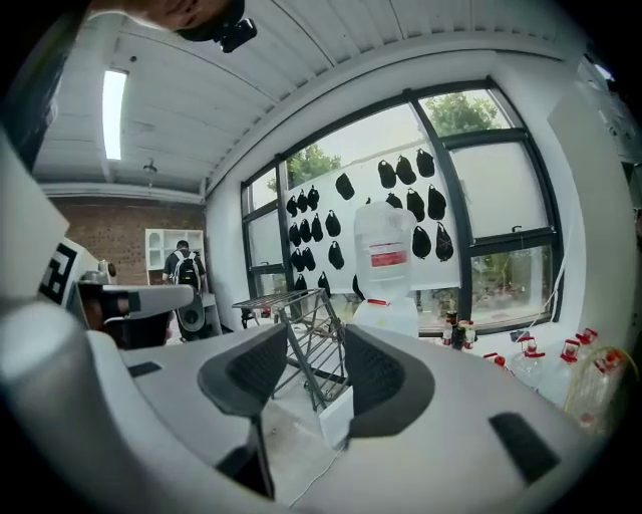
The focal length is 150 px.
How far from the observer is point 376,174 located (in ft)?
3.898

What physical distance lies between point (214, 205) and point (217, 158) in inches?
33.56

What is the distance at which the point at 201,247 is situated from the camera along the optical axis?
231.7 cm

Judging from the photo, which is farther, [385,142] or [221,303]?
[221,303]

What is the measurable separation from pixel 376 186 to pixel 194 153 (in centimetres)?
250.2

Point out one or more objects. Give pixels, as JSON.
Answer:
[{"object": "metal rack", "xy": [291, 301]}]

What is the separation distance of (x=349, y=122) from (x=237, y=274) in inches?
93.87

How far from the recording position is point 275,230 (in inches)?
73.40

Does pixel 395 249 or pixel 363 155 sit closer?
pixel 395 249

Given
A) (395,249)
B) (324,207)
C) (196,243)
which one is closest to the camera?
(395,249)

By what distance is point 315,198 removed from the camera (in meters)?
1.541

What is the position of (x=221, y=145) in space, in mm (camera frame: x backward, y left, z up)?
(-1617, 1402, 1518)

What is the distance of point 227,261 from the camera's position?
206.2 centimetres

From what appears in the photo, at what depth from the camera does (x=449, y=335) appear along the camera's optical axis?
787mm

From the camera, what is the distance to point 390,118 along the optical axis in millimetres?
1069

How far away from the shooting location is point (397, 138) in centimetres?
106.1

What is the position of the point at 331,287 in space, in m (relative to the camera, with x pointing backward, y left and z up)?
(-1.511, -0.100, -0.344)

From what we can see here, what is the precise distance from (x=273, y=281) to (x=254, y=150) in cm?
177.9
